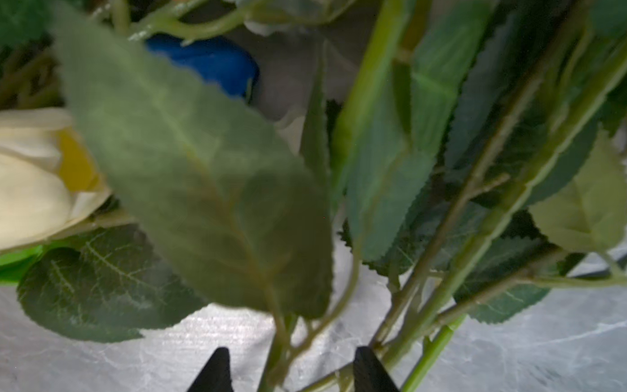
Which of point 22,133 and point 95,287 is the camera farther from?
point 95,287
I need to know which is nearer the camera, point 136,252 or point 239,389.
point 136,252
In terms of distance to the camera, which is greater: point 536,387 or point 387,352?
point 536,387
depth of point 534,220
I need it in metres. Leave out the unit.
0.101
